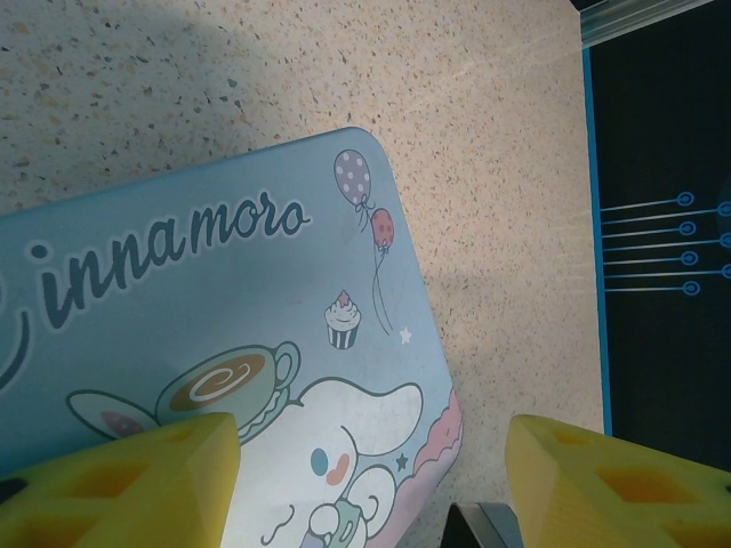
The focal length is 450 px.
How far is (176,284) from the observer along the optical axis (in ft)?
0.306

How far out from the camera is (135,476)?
0.070m

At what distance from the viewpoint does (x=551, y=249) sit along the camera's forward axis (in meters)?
0.449

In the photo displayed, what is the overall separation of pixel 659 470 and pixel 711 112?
62.9cm

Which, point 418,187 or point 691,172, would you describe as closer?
point 418,187

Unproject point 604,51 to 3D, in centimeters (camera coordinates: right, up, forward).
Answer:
(33.0, 30.5, 60.6)

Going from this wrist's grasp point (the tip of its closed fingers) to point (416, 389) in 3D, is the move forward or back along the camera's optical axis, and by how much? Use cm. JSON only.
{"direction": "forward", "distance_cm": 5.8}

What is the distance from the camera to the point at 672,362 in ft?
1.801

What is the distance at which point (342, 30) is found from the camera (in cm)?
24.5

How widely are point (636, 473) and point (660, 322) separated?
59.1 cm

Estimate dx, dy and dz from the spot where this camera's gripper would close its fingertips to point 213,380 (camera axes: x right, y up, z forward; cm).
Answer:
(-3.5, 1.0, 0.5)

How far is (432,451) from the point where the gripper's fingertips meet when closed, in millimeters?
74

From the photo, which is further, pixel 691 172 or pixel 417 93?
pixel 691 172

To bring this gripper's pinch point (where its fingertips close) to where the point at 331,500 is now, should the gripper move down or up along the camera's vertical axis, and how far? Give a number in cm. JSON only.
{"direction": "down", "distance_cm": 2.9}

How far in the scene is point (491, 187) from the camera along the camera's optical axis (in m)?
0.361

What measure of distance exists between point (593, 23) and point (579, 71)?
0.296 feet

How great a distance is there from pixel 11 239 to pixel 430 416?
129 mm

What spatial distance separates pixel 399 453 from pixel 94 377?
9.6cm

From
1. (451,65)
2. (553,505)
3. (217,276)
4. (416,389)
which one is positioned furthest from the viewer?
(451,65)

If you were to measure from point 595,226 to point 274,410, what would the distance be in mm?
588

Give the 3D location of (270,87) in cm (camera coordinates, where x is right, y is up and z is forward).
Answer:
(-4.5, 8.7, 20.7)

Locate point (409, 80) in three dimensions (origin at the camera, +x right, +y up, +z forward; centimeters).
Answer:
(2.9, 12.5, 28.7)

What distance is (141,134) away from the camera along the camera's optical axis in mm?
163

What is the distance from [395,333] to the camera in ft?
0.475

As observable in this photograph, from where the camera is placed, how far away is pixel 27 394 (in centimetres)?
7.4

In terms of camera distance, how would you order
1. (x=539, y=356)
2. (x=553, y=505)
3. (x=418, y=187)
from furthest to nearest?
(x=539, y=356) > (x=418, y=187) > (x=553, y=505)

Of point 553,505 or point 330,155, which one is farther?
point 330,155
